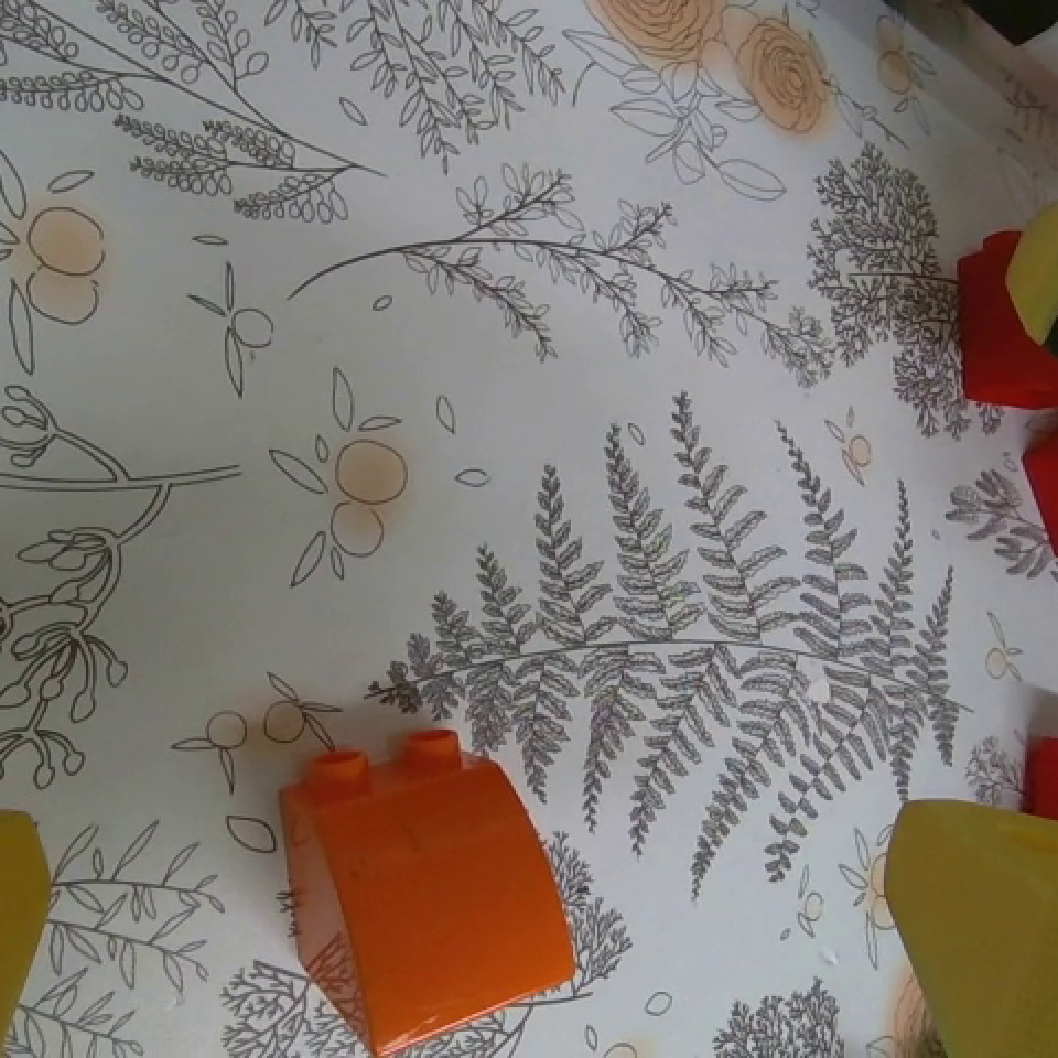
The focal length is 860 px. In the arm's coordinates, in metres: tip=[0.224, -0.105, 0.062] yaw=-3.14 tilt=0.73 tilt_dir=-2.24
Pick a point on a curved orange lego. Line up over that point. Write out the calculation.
Curved orange lego: at (424, 893)
Going straight down, the gripper lands at: (345, 787)
Error right in the image ≈ 0.007 m
Error up in the image ≈ -0.013 m
Image right, in the arm's axes = (cos(yaw), sin(yaw)) = (cos(-3.14), sin(-3.14)) = (-1.000, -0.002)
Image up, in the arm's axes = (-sin(yaw), cos(yaw)) = (0.002, -1.000)
Move = error right × image right + error up × image up = 0.007 × (-1.000, -0.002) + (-0.013) × (0.002, -1.000) = (-0.007, 0.013) m
Target = tip + move = (0.224, -0.105) + (-0.007, 0.013) = (0.217, -0.092) m
Distance to move = √((-0.007)² + 0.013²) = 0.015 m
Lined up to begin with (within 0.02 m)? 0.015 < 0.02, so yes
